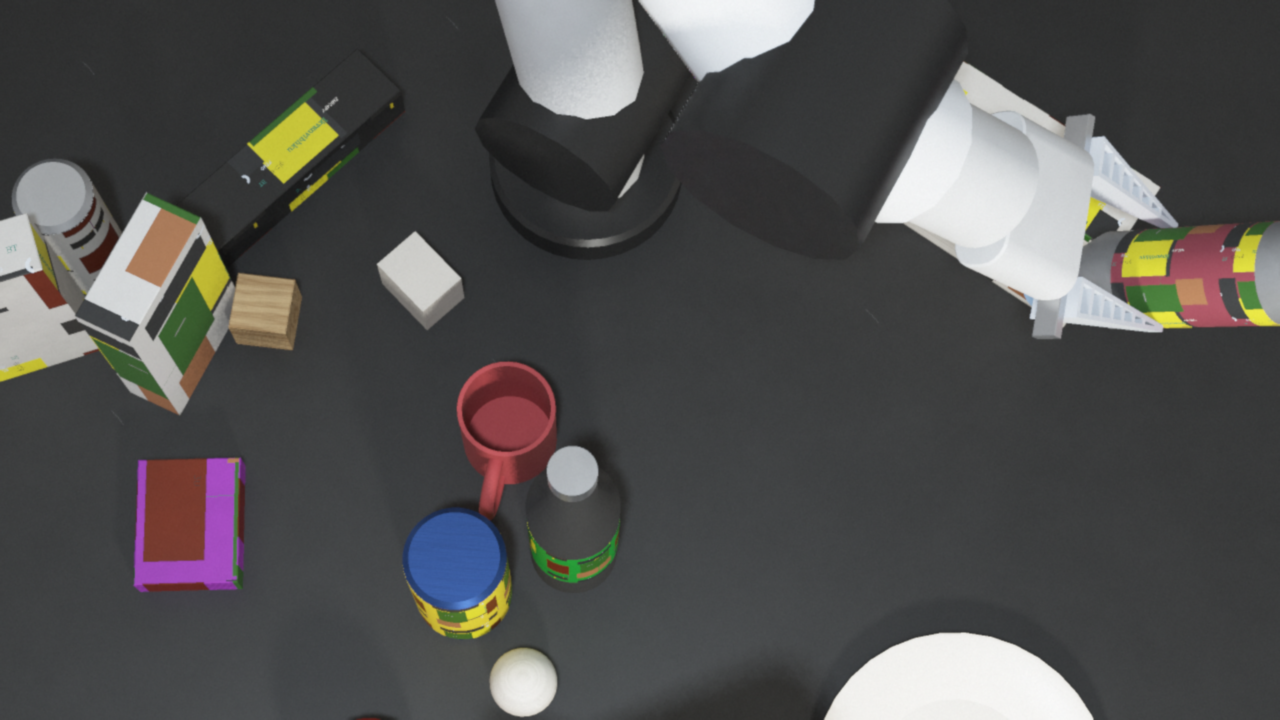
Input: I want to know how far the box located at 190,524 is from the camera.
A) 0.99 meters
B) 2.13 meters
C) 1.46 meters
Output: C) 1.46 meters
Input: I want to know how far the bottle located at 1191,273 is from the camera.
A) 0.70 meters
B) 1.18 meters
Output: B) 1.18 meters
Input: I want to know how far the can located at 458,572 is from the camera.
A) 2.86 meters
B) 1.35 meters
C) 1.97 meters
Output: B) 1.35 meters
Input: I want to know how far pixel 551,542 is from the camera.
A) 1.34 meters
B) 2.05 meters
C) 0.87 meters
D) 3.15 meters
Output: A) 1.34 meters
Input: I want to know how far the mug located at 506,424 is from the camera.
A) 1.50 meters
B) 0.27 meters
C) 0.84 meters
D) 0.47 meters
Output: A) 1.50 meters
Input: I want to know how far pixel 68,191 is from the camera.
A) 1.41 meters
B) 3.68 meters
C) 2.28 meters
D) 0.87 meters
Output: A) 1.41 meters
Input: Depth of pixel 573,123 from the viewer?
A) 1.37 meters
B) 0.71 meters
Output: A) 1.37 meters
